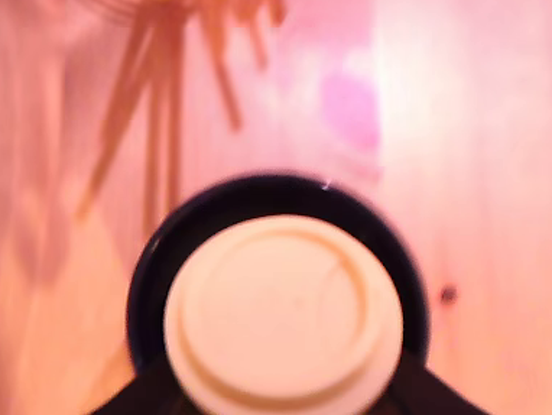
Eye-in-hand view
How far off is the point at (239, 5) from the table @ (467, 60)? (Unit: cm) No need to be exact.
11 centimetres
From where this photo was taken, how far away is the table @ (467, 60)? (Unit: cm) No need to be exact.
30 centimetres
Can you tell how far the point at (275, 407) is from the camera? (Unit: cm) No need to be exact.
9 centimetres
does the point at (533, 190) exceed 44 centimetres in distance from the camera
No
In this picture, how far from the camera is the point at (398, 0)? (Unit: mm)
302 millimetres
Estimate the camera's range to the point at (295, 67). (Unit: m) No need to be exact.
0.29 metres
